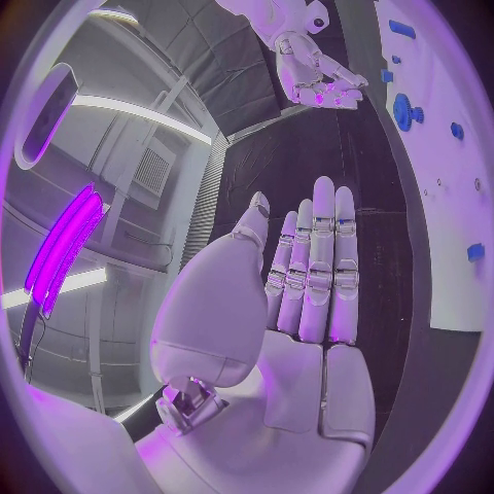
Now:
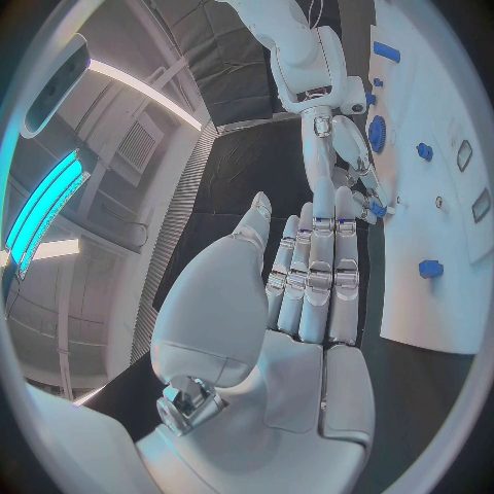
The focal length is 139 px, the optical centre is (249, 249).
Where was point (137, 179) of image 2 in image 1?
[156, 202]
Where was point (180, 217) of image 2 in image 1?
[203, 232]
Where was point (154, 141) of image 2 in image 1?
[168, 163]
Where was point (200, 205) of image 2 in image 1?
[220, 217]
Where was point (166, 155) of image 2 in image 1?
[181, 175]
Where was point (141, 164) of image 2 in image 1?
[158, 187]
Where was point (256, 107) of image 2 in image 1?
[263, 109]
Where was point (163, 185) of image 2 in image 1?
[182, 204]
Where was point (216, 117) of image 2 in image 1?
[225, 128]
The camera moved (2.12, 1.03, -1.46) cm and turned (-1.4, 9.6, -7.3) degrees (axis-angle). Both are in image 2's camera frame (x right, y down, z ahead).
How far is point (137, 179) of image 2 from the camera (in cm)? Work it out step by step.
Match in image 1: (156, 202)
Lens distortion: too large to triangulate
Depth ≈ 159.5 cm
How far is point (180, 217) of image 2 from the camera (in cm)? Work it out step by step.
Match in image 1: (203, 232)
Lens distortion: too large to triangulate
Depth ≈ 134.2 cm
